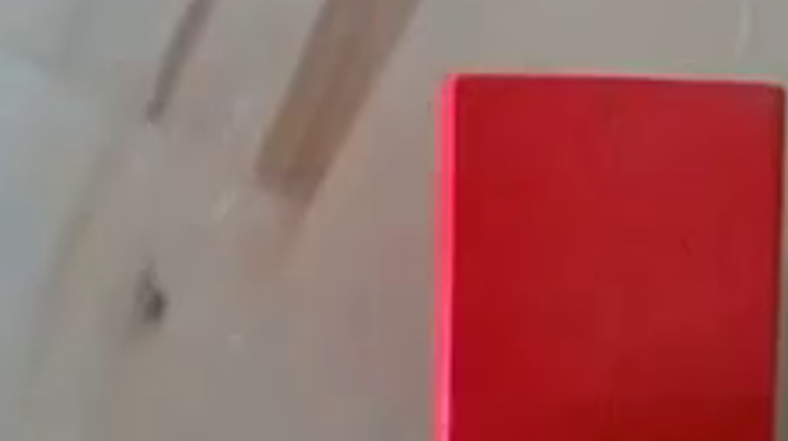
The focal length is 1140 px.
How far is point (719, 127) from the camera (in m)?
0.10
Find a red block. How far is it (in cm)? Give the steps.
Position in the image: (611, 173)
Endpoints: (438, 417), (771, 424)
Size in the image = √((771 − 438)² + (424 − 417)²) = 333 px
True size ≈ 2.8 cm
Distance = focal length × true size ÷ size in the image = 1140 × 2.8 ÷ 333 = 9.6 cm
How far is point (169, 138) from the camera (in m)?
0.12
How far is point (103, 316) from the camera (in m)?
0.12
